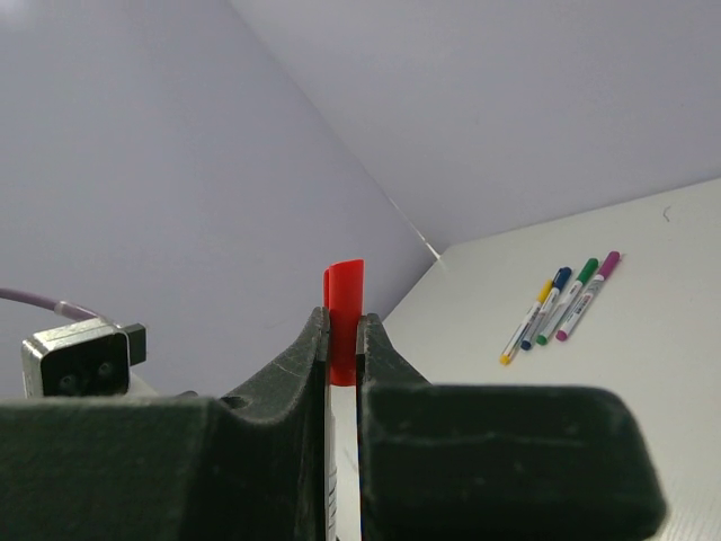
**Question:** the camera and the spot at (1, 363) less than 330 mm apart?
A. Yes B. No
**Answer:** B

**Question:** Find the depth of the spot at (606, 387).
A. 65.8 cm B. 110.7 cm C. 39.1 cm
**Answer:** C

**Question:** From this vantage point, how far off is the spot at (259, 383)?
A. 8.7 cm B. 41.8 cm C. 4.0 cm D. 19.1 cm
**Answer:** A

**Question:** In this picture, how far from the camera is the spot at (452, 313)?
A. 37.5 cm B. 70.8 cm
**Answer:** B

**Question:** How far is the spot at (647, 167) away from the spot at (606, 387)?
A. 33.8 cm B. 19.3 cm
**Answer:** A

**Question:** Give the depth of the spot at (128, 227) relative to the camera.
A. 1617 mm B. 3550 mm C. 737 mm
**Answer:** C

